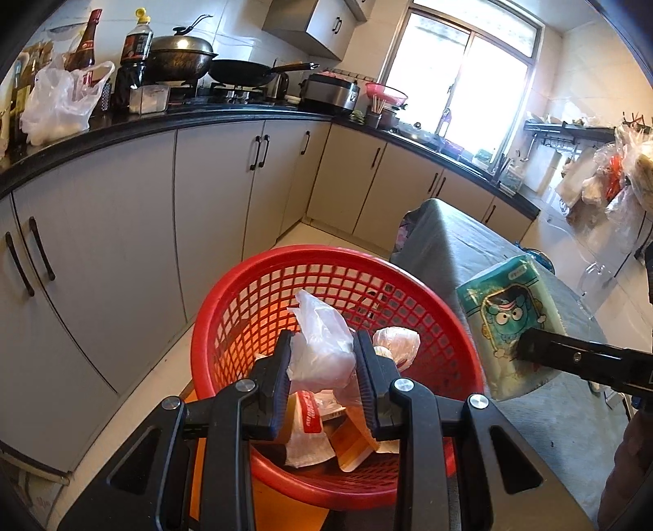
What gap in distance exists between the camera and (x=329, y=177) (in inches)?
60.81

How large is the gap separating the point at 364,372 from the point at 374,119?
1571 mm

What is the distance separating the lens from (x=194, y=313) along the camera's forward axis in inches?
33.56

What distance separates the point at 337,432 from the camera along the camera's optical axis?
0.222 m

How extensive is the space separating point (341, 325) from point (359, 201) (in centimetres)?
154.3

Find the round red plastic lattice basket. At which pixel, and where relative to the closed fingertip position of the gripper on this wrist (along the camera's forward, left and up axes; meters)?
(261, 281), offset (0.074, 0.053, 0.026)

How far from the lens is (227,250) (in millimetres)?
938

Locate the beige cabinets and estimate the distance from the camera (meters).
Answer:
(122, 228), 0.399 meters

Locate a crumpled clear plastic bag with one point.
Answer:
[322, 347]

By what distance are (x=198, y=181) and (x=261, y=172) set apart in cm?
35.3

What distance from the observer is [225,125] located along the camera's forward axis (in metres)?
0.572

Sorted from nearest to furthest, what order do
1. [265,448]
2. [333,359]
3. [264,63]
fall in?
[333,359] → [265,448] → [264,63]

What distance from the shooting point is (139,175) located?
388mm

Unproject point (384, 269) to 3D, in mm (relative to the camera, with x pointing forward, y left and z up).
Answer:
(234, -56, 2)

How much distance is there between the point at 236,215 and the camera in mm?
878

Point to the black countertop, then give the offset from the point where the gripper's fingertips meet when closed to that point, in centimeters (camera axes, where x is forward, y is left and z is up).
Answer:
[183,116], offset (28.3, 31.3, 37.9)

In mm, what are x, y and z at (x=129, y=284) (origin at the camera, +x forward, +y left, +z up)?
(475, 478, -32)

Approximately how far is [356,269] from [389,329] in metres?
0.097

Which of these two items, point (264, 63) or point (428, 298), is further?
point (264, 63)

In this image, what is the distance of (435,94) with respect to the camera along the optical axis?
1493mm

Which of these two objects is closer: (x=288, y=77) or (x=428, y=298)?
(x=428, y=298)
